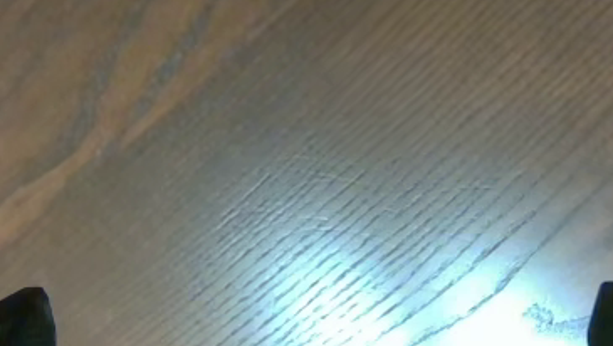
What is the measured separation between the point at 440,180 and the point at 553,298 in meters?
0.082

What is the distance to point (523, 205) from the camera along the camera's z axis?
252mm

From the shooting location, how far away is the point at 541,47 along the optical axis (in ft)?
0.759

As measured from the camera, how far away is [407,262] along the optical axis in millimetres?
263

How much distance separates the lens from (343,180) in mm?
253

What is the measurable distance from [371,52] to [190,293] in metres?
0.145

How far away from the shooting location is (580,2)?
0.739 ft

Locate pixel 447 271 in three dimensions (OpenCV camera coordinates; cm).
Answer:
(6.8, 4.6, 26.3)

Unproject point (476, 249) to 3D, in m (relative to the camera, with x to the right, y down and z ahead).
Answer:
(0.080, 0.036, 0.259)

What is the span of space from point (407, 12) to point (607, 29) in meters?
0.087

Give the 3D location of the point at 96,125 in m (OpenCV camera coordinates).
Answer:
(-0.097, -0.022, 0.252)

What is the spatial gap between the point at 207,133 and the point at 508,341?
0.178 m

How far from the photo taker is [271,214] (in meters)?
0.259

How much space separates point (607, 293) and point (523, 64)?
163 millimetres

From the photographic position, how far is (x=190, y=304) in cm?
27.5

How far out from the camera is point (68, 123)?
0.827 ft

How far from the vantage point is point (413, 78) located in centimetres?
23.8

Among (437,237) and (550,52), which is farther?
(437,237)

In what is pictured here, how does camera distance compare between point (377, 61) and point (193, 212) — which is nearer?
point (377, 61)

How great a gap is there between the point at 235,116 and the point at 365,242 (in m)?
0.085
